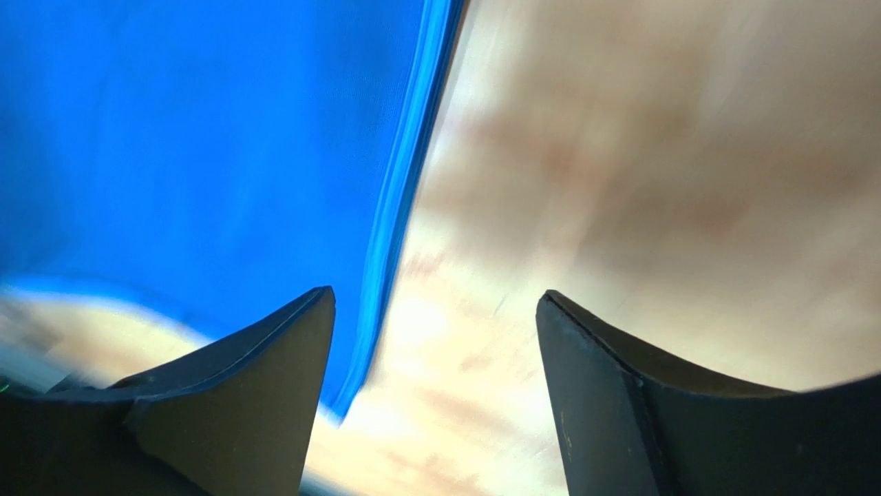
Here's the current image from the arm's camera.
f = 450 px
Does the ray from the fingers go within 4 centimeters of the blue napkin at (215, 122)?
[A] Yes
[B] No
[B] No
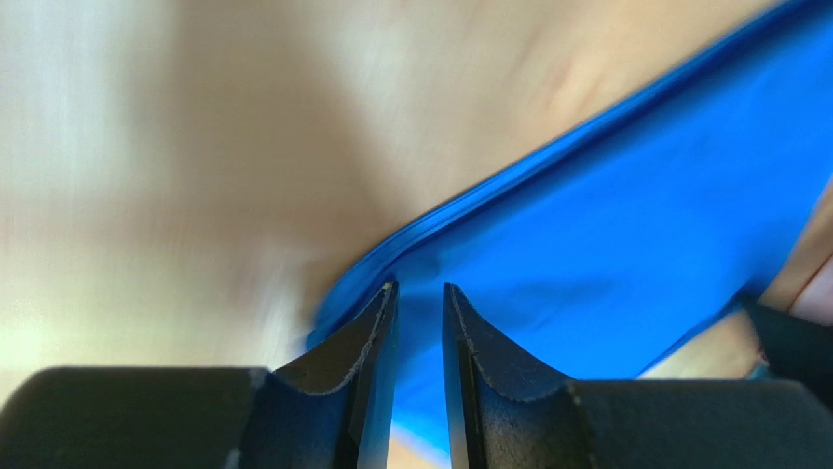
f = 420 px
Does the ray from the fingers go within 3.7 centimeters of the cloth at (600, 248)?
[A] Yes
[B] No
[B] No
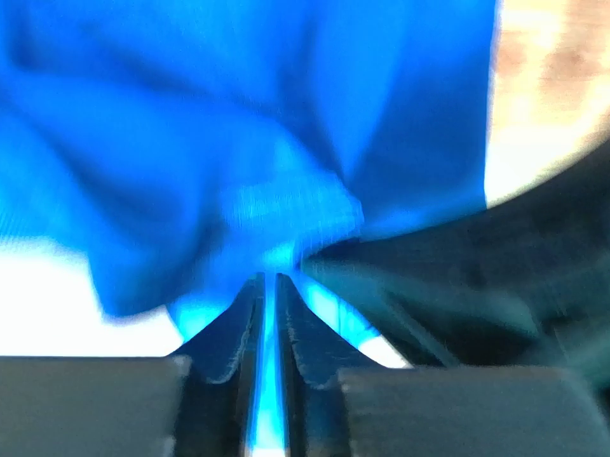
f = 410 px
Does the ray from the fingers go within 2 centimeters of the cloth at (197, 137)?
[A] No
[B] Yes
[A] No
